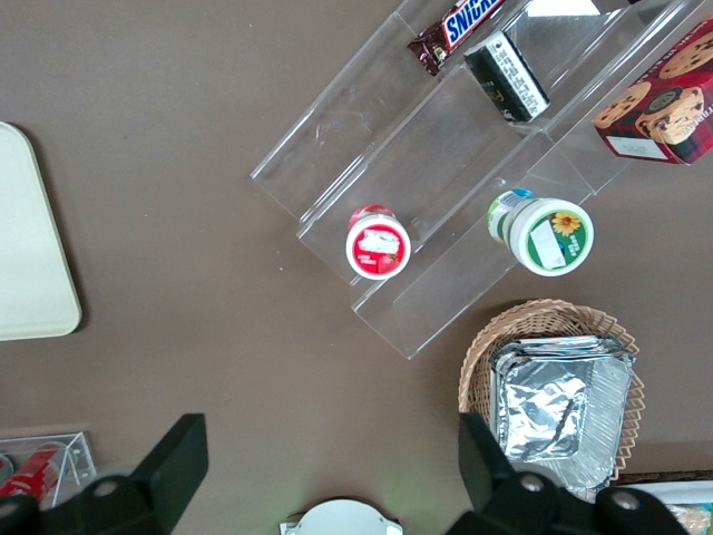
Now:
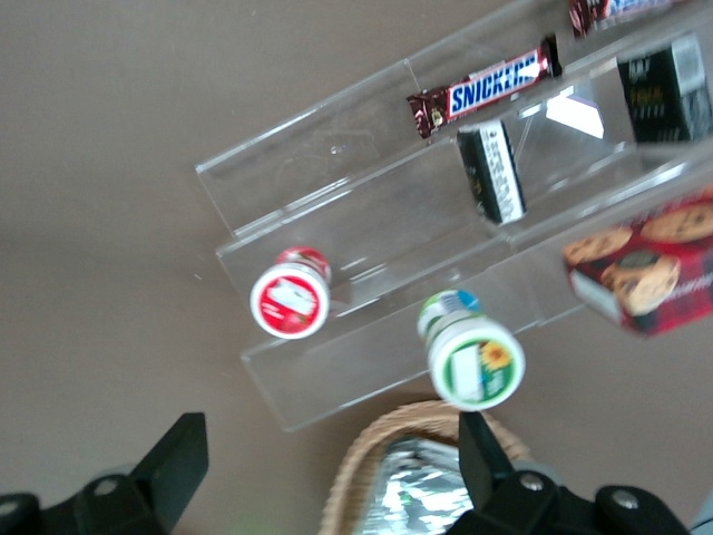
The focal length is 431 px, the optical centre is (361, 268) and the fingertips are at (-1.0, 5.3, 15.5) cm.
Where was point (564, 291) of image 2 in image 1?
[605, 157]
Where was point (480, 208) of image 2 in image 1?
[507, 115]
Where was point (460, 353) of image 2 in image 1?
[537, 229]
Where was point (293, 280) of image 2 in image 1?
[375, 228]
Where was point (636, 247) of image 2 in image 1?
[658, 93]
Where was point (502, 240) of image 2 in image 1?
[537, 132]
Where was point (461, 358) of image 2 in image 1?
[539, 234]
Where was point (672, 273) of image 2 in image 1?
[697, 98]
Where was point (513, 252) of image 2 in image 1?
[549, 142]
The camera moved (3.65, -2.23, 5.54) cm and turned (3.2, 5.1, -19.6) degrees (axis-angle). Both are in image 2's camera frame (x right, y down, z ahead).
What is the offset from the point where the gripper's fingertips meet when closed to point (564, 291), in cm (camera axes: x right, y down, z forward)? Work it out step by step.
Same point in image 1: (605, 157)
Lens distortion: small
Corrected for the turn = (605, 157) rotated by (-3.2, -5.1, 19.6) degrees = (573, 263)
Disparity in y = 263 - 291 = -28 px
Pixels from centre = 263 - 268 = -5 px
Depth = (focal length · move down - pixels from centre · move ahead) / disparity = (431 · (-2.23) - (-5) · 5.54) / (-28) = (-961.13 - (-27.7)) / (-28) = -933.43 / (-28) = 33.3 cm
Right of the camera = (x - centre x) · depth / focal length = (564 - 361) · 33.3 / 431 = 15.7 cm
Down from the camera = (y - centre y) · depth / focal length = (291 - 268) · 33.3 / 431 = 1.8 cm
From the fingertips = (right, down, depth) - fingertips = (15.7, 1.8, 33.3) - (-1.0, 5.3, 15.5) = (16.7, -3.5, 17.8) cm
Between the fingers? no
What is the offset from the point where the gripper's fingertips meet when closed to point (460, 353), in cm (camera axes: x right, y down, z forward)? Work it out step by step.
Same point in image 1: (537, 229)
Lens distortion: small
Corrected for the turn = (537, 229) rotated by (-3.2, -5.1, 19.6) degrees = (493, 306)
Disparity in y = 306 - 353 = -47 px
Pixels from centre = 306 - 268 = 38 px
Depth = (focal length · move down - pixels from centre · move ahead) / disparity = (431 · (-2.23) - 38 · 5.54) / (-47) = (-961.13 - 210.52) / (-47) = -1171.65 / (-47) = 24.9 cm
Right of the camera = (x - centre x) · depth / focal length = (460 - 361) · 24.9 / 431 = 5.7 cm
Down from the camera = (y - centre y) · depth / focal length = (353 - 268) · 24.9 / 431 = 4.9 cm
From the fingertips = (right, down, depth) - fingertips = (5.7, 4.9, 24.9) - (-1.0, 5.3, 15.5) = (6.7, -0.4, 9.4) cm
Between the fingers? no
